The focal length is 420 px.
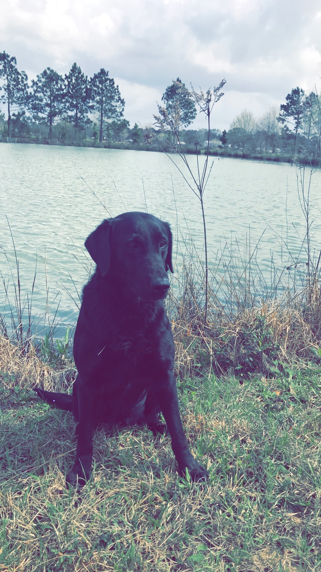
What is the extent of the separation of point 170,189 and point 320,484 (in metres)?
16.6

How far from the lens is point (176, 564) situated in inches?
68.7

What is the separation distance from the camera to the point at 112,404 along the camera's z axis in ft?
7.94

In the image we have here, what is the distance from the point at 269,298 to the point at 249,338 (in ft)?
3.77

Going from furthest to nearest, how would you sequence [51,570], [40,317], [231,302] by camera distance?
1. [40,317]
2. [231,302]
3. [51,570]

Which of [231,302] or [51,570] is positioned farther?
[231,302]

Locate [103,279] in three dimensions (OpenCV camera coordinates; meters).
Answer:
(-0.32, -0.04, 2.38)

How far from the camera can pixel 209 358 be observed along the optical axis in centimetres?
364

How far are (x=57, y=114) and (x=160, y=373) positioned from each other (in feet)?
231

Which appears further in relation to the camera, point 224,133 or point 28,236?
point 224,133

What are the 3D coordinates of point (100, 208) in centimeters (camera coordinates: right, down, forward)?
(-176, -228, 1230)

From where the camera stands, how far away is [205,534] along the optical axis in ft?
6.23

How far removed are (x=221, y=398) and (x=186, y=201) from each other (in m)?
12.2

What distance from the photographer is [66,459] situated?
2447 mm

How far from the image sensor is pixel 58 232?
9.47 metres

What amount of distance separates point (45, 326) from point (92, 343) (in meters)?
3.15

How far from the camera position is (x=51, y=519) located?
194cm

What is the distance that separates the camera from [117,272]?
2359mm

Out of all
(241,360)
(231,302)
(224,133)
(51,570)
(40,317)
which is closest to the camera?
(51,570)

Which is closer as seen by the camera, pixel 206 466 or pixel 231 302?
pixel 206 466

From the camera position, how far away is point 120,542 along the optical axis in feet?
6.03

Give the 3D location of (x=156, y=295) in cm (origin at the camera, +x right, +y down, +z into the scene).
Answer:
(-2, 5, 218)

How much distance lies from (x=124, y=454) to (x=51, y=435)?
516 mm
